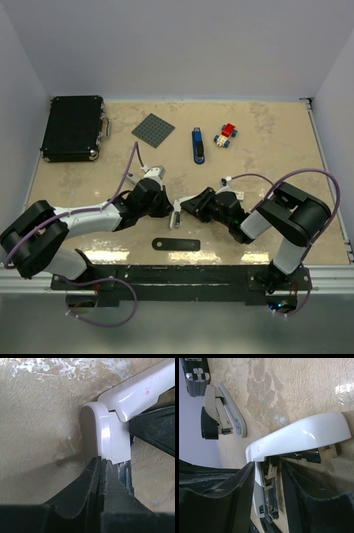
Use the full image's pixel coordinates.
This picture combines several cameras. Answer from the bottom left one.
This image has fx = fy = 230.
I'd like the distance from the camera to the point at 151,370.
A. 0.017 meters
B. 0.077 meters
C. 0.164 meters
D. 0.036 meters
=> C. 0.164 meters
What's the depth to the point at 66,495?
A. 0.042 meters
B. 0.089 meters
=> B. 0.089 meters
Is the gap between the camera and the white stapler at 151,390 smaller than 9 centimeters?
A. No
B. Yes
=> A. No
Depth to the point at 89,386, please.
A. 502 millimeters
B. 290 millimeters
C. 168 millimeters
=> C. 168 millimeters
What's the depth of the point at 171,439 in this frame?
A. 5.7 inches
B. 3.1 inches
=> A. 5.7 inches
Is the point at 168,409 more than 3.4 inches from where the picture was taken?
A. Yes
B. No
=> A. Yes
